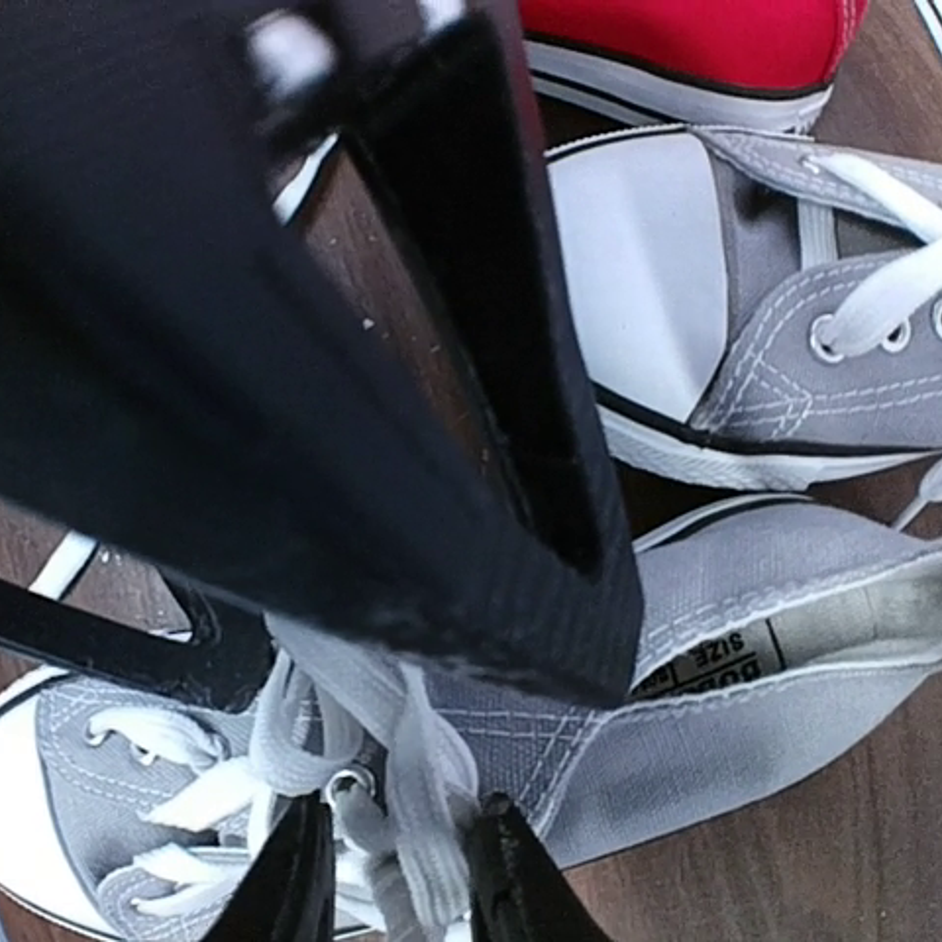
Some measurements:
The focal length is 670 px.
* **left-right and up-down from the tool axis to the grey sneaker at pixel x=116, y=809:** 6.2cm to the left, 3.3cm down
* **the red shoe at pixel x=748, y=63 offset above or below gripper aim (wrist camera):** 12.7cm up
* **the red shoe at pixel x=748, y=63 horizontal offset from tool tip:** 8.7cm to the right
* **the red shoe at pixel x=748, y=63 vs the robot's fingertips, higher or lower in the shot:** higher
